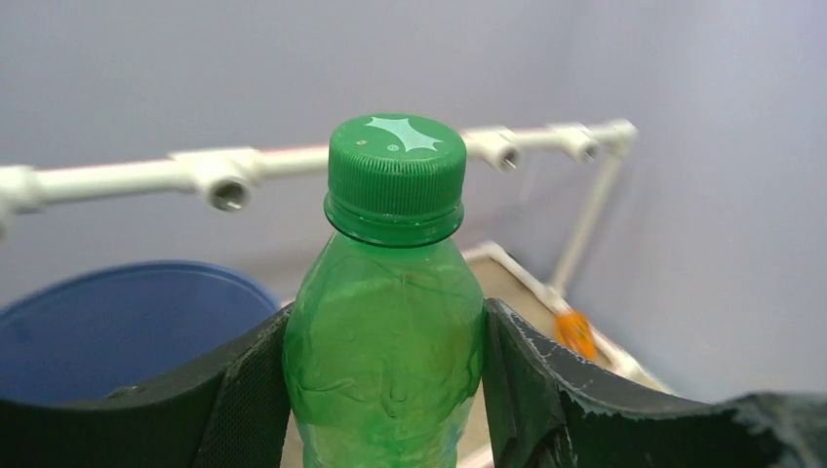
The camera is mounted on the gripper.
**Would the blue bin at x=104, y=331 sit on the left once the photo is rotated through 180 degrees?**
no

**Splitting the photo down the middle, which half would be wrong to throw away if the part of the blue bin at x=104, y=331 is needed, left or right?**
left

